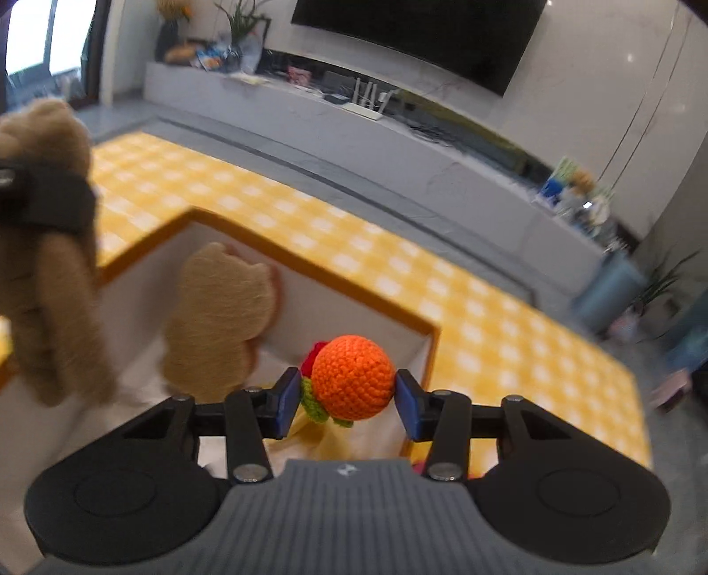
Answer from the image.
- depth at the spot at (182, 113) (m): 1.61
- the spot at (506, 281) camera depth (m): 1.33
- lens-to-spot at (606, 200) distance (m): 1.29
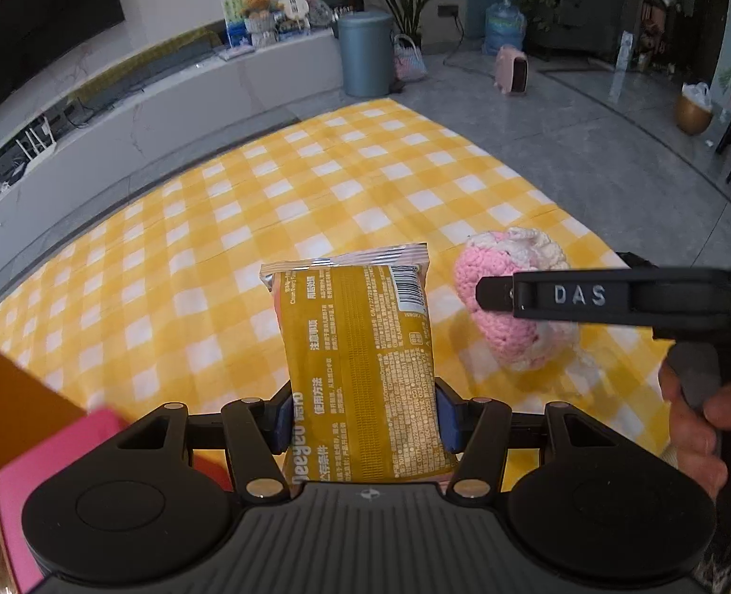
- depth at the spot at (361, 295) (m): 0.14
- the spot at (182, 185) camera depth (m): 0.40
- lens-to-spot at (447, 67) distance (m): 1.62
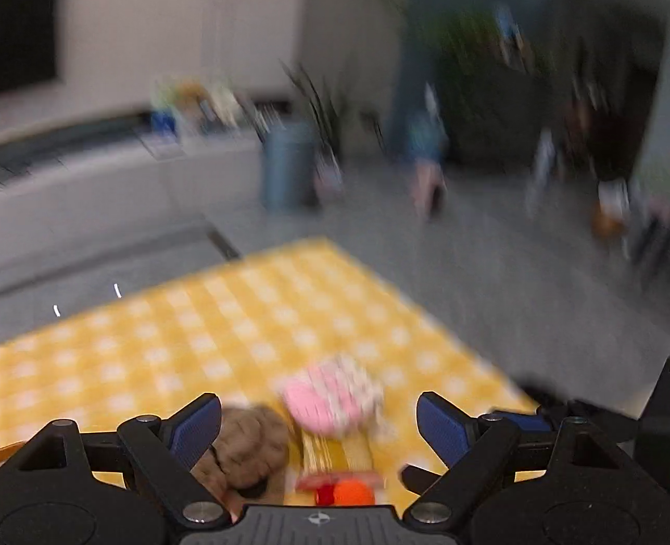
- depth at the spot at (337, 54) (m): 1.92
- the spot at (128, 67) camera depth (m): 1.33
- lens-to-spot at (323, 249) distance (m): 0.69
